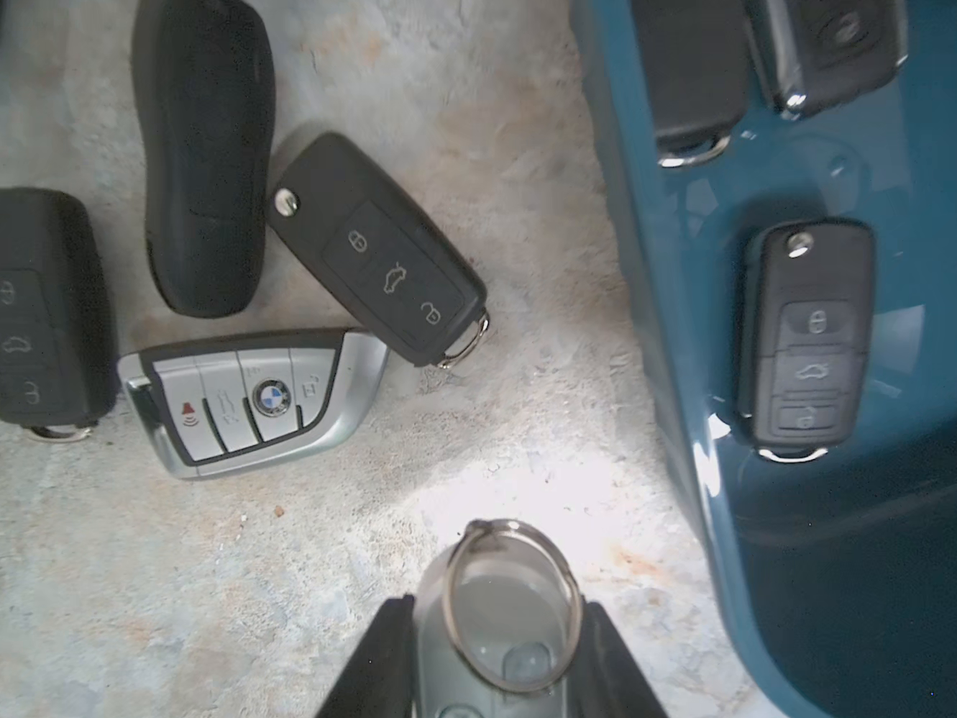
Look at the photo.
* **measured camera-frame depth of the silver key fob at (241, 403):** 5.5 inches
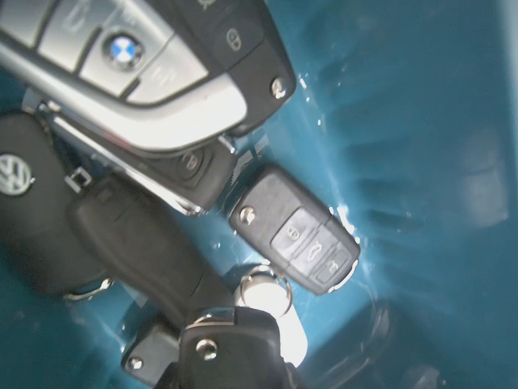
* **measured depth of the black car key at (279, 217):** 4.4 inches
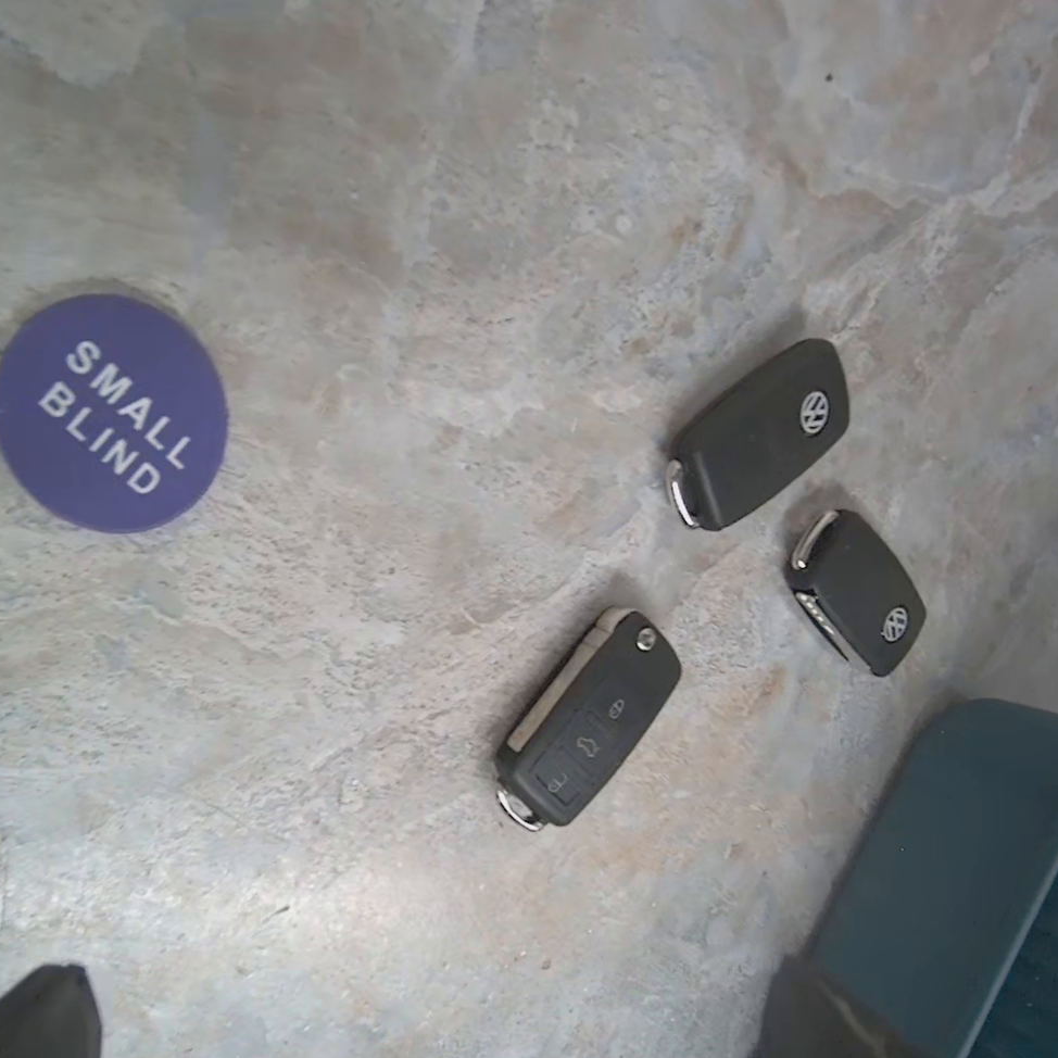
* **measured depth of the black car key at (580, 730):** 8.3 inches
